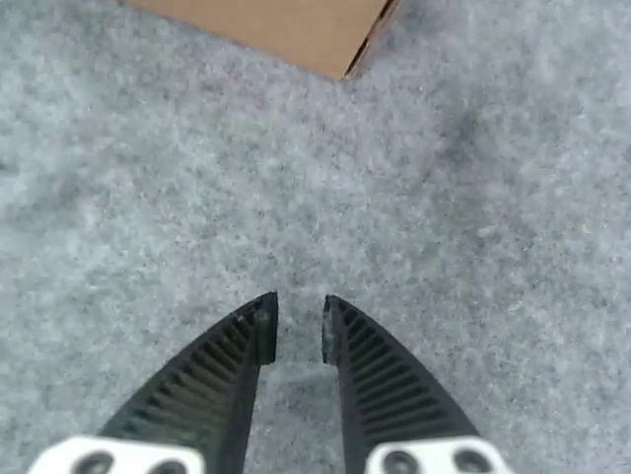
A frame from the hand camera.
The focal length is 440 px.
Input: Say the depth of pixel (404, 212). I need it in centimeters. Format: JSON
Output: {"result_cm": 15.2}
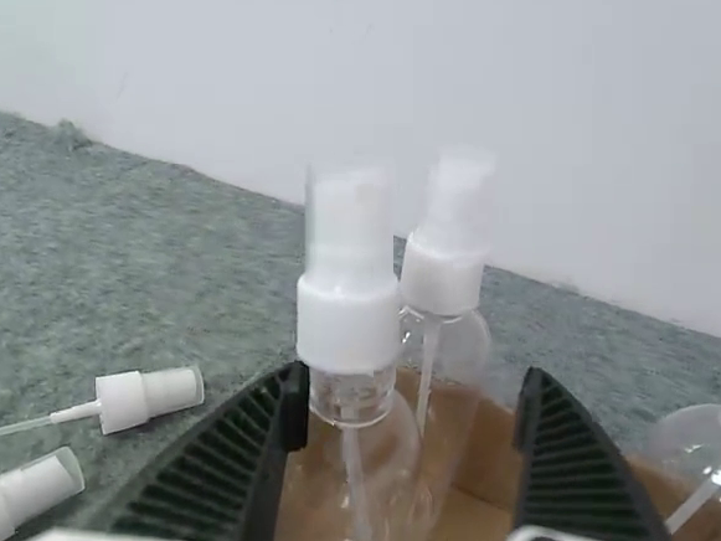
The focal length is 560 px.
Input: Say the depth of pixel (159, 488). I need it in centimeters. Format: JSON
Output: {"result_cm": 8.6}
